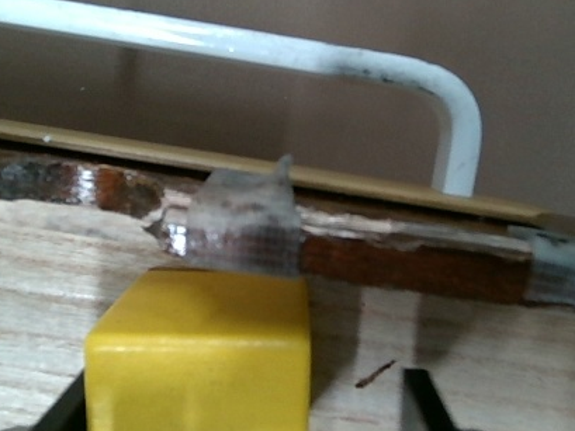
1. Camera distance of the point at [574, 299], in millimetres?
I'd estimate 92 millimetres.
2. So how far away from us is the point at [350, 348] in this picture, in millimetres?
Roughly 170 millimetres from the viewpoint.
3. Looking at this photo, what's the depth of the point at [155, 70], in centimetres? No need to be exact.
Its depth is about 27 centimetres.
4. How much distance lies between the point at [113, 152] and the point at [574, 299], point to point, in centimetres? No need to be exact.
It comes to 9 centimetres.
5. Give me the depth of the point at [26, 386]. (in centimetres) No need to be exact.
Depth: 17 centimetres.
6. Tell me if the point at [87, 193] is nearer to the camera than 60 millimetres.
Nope
